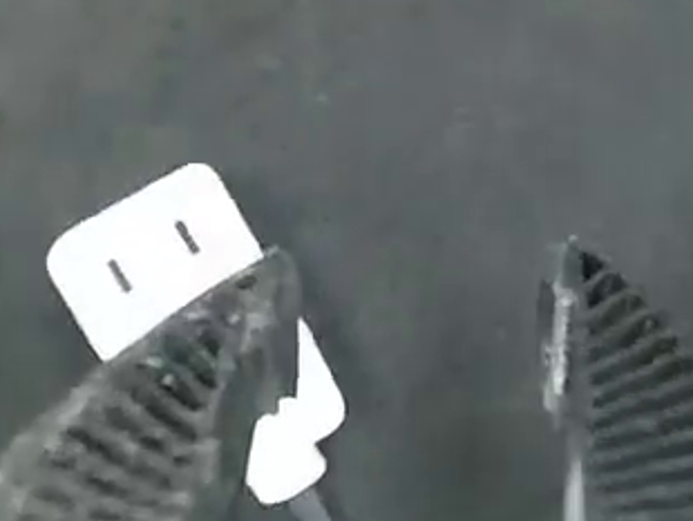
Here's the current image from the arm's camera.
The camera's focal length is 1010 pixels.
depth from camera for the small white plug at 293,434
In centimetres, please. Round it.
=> It's 18 cm away.
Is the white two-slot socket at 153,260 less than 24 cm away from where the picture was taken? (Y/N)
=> Y
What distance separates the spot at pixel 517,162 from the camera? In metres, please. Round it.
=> Close to 0.19 m.
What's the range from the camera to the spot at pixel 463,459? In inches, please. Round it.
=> About 7 in.
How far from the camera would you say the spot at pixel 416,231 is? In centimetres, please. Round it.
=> Looks like 19 cm.
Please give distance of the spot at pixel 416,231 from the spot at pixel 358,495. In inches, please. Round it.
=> I get 2 in.
